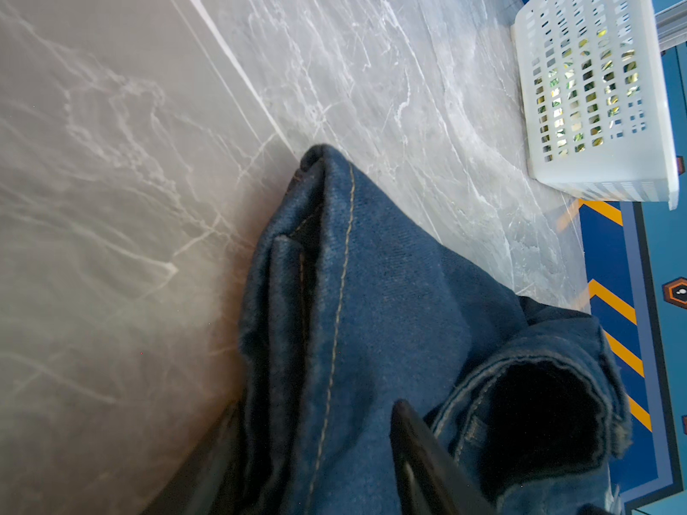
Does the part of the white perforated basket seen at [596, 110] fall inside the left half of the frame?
no

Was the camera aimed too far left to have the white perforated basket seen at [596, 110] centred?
yes

